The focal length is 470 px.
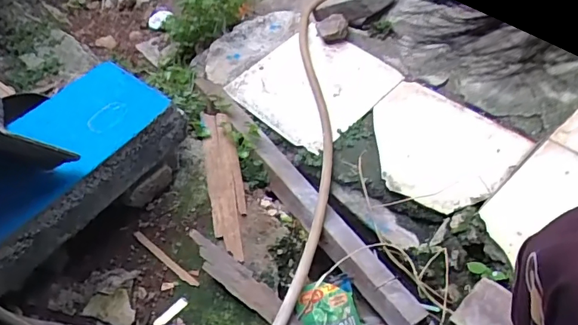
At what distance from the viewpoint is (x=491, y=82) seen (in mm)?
949

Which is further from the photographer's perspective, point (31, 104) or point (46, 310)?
point (31, 104)

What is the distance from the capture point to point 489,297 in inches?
26.71

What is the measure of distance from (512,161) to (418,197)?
0.188 m

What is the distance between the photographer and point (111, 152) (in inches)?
27.94

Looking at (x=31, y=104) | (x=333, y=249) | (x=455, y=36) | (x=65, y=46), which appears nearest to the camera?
(x=333, y=249)

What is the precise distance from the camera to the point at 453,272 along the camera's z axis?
0.756 meters

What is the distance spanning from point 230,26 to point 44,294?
2.545 ft

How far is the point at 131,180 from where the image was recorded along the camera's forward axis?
0.758m

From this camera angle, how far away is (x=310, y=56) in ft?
3.570

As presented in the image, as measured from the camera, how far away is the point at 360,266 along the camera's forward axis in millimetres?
784

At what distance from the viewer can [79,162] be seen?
26.97 inches

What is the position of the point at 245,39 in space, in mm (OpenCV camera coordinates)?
(-106, -297, 1149)

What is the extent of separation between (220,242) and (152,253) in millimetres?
114

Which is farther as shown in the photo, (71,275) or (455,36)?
(455,36)

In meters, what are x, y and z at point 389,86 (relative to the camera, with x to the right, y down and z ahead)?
(0.211, -0.159, 1.001)

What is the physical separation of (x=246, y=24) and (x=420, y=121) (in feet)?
1.743

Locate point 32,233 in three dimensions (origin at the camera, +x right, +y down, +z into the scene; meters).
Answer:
(-0.357, 0.098, 0.660)

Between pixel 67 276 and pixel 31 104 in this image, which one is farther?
pixel 31 104

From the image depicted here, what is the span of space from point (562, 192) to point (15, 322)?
2.763ft

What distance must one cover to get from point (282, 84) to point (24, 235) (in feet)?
1.884

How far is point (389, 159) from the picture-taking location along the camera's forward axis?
873 mm

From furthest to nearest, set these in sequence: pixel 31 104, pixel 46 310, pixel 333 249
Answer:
pixel 31 104
pixel 333 249
pixel 46 310
